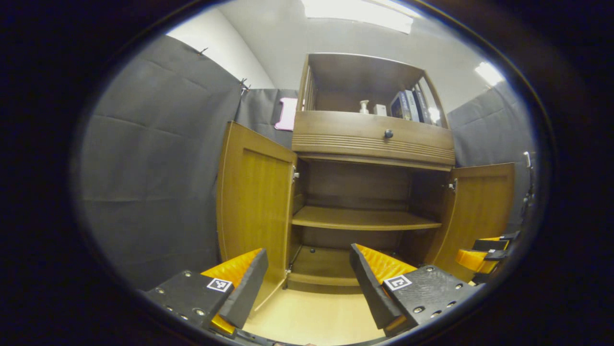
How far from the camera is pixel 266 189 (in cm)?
31.7

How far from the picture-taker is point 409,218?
0.500 meters

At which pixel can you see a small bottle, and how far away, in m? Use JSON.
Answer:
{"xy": [364, 106], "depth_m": 0.677}

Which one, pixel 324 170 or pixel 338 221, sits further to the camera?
pixel 324 170

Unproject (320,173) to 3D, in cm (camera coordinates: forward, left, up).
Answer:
(82.9, -7.5, 1.6)

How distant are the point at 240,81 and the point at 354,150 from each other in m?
1.361

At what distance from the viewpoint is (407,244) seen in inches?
24.76

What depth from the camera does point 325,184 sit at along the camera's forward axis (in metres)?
0.823

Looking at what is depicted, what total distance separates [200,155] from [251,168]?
2.657 ft

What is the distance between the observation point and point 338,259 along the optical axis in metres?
0.669

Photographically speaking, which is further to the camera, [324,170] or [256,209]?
[324,170]

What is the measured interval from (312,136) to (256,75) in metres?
2.204

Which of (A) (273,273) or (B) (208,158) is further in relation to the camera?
(B) (208,158)

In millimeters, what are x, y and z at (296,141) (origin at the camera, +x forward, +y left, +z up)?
(476, 33, 124)

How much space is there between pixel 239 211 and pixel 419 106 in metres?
0.843

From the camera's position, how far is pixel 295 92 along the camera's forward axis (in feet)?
3.810

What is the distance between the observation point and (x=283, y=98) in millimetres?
1144

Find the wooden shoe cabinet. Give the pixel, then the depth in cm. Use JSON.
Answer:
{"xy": [371, 139], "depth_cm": 42.9}

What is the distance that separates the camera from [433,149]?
1.280 ft
